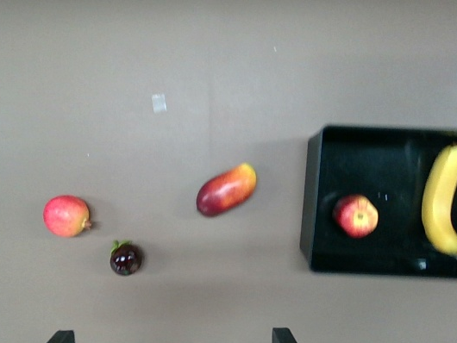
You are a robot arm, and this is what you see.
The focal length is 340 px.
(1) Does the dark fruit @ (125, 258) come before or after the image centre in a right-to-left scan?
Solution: After.
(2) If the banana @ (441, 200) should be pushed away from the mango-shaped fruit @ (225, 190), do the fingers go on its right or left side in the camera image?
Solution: Left.
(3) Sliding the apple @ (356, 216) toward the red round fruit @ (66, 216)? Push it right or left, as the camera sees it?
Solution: Left.
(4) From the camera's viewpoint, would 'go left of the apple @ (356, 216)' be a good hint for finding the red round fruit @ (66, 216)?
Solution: Yes.
